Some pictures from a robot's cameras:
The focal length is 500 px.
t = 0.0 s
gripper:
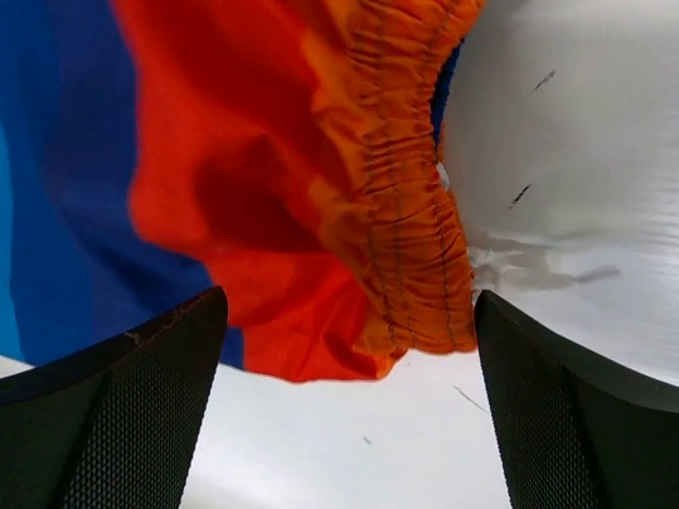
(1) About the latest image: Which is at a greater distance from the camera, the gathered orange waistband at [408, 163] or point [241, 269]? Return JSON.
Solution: {"value": "point [241, 269]"}
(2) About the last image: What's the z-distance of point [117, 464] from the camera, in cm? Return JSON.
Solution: {"value_cm": 9.0}
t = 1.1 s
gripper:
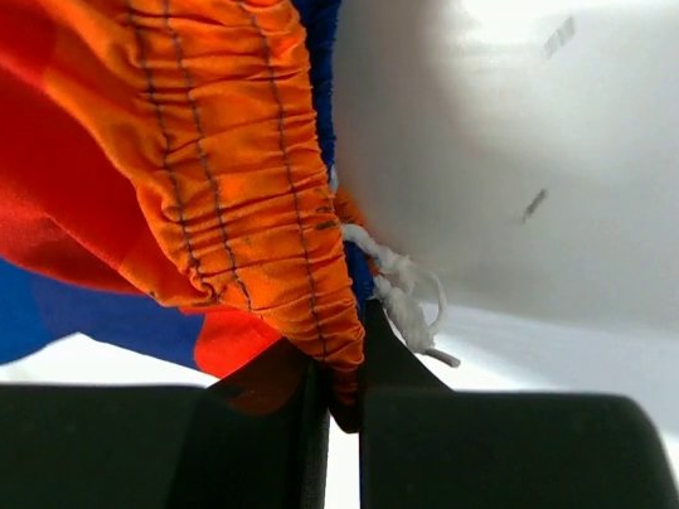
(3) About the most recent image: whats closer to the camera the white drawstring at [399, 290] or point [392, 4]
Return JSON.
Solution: {"value": "point [392, 4]"}
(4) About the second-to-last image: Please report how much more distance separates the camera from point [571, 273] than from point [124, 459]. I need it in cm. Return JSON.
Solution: {"value_cm": 6.6}
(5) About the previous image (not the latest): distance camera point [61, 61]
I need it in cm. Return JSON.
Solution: {"value_cm": 18.4}
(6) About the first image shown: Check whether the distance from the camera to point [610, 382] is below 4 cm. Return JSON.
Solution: {"value": false}
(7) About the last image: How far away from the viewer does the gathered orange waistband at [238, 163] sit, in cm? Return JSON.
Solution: {"value_cm": 9.2}
